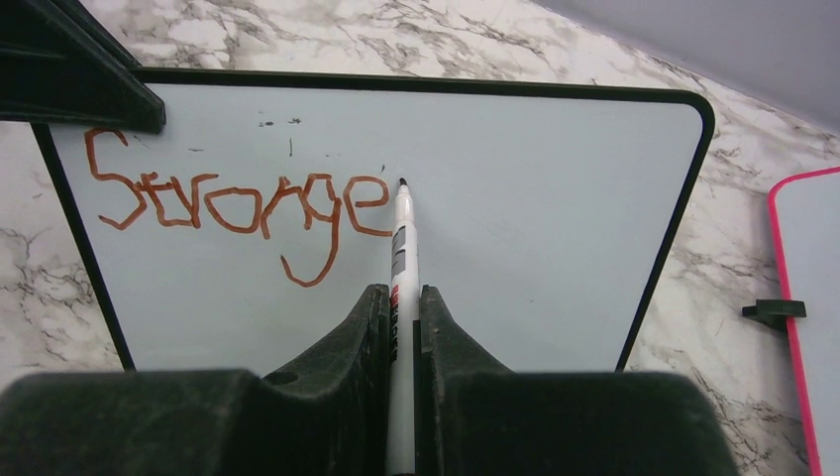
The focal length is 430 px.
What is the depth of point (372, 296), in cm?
12.9
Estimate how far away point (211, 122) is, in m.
0.179
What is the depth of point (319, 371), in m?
0.076
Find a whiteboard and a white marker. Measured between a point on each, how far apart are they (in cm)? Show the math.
Whiteboard: at (550, 169), depth ≈ 20.1 cm
White marker: at (400, 455), depth ≈ 9.7 cm
Gap in the image plane ≈ 10.5 cm
Depth gap = 20.1 - 9.7 = 10.4 cm
Straight-line distance = √(gap in the image plane² + depth gap²) = √(10.5² + 10.4²) = 14.8 cm
